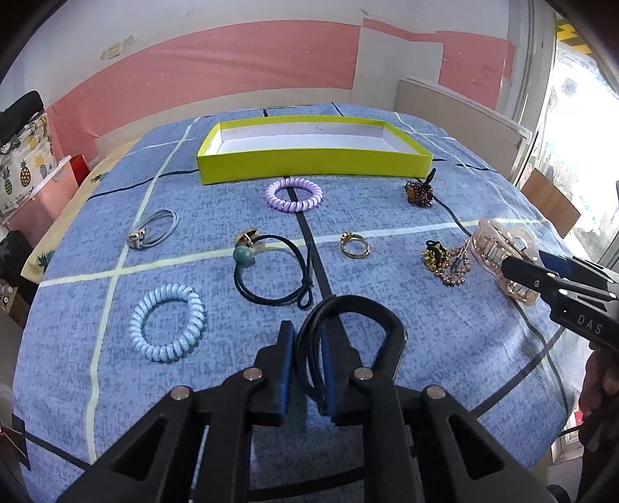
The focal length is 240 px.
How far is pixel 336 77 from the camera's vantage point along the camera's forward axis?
3.562ft

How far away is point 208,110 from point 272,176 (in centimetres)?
131.2

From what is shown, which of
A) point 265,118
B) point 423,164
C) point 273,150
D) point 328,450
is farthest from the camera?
point 265,118

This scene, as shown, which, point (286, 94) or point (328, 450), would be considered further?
point (286, 94)

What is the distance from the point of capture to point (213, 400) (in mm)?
66

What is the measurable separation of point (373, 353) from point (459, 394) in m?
0.060

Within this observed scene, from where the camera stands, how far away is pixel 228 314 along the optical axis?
13.5cm

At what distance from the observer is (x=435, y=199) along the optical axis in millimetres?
237

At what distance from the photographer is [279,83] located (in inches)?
42.30

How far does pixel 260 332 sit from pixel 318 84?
1487 mm

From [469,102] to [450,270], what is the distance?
1.102 m

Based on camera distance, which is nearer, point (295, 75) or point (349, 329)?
point (349, 329)

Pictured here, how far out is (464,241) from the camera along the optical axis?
18.8 centimetres

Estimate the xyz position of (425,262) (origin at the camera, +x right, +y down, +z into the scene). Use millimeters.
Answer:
(93, -3, 169)

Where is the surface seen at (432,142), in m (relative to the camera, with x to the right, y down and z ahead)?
(0.262, -0.255, 0.394)

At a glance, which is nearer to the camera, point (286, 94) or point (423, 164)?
point (423, 164)

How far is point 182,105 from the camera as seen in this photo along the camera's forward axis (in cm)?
102.9

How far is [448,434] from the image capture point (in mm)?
44

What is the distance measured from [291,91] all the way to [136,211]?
134.2 cm

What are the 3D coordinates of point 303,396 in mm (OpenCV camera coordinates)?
(-1, 64, 105)

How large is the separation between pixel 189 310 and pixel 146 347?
3.6cm

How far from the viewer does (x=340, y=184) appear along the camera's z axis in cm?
23.5

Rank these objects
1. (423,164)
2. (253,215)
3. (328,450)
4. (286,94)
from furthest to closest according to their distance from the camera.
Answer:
(286,94) → (423,164) → (253,215) → (328,450)
